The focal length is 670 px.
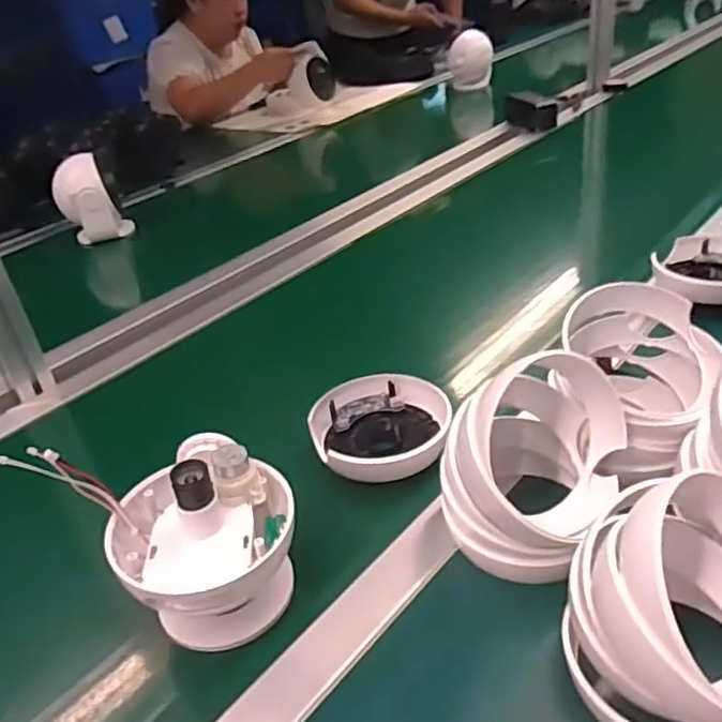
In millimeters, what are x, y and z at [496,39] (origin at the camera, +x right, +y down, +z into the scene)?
(489, -1162, 2414)

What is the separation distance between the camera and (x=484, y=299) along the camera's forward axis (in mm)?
1763

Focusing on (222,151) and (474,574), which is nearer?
(474,574)

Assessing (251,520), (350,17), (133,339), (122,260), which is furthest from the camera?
(350,17)

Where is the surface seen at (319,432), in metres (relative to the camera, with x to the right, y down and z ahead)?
(-0.036, 0.062, 0.581)

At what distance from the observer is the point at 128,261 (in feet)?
3.92

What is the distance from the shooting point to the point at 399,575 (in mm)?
487

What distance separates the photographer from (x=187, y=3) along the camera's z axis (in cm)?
188.2

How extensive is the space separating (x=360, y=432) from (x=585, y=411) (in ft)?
0.63

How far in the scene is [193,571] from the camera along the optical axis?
40.8 cm

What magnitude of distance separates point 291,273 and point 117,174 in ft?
1.65

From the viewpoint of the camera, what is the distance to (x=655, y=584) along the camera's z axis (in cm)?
30.7

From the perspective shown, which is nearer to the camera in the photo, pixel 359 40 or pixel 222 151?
pixel 222 151

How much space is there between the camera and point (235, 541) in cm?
42.1

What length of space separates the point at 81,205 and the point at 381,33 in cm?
183.7

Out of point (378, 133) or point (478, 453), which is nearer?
point (478, 453)

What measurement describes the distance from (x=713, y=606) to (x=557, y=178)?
151.0cm

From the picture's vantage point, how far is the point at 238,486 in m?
0.45

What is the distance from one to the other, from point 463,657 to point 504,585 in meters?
0.06

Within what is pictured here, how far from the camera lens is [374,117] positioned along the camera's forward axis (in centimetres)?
258.5

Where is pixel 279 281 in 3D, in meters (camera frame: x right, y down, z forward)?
(-0.135, -0.132, 1.104)

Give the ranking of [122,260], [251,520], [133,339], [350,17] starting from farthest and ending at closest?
[350,17] → [122,260] → [133,339] → [251,520]

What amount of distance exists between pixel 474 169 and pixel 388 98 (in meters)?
0.68
